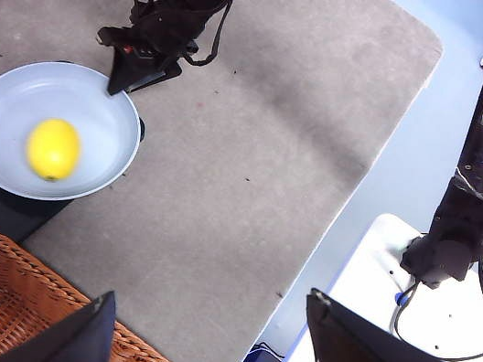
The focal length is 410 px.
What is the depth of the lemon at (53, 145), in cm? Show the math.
Physical size ≈ 7.5 cm
Edge pixels: (53, 119), (53, 180)
Apparent size = 180 - 119 = 61 px
Distance = focal length × physical size / apparent size = 410 × 7.5 / 61 = 50.4 cm
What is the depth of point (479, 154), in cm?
41.9
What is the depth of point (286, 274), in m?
0.532
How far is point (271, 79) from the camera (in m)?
0.663
